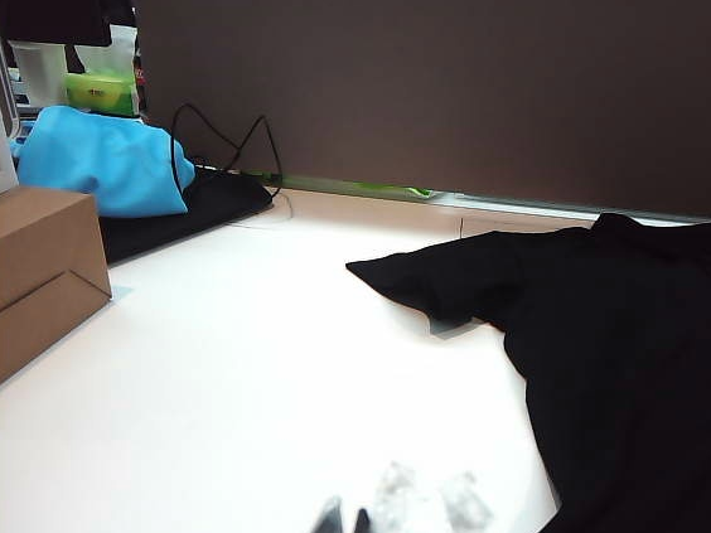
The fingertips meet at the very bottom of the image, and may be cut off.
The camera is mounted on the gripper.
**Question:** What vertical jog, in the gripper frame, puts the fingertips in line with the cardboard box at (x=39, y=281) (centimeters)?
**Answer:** 9.8 cm down

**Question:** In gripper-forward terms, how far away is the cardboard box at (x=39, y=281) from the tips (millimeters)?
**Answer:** 280 mm

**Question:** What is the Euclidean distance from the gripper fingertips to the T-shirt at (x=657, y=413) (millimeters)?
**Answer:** 319 mm

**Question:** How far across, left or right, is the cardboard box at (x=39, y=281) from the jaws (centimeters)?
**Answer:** 24.0 cm to the left

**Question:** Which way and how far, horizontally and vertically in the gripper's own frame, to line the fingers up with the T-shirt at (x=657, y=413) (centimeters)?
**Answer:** 16.7 cm to the right, then 15.9 cm down

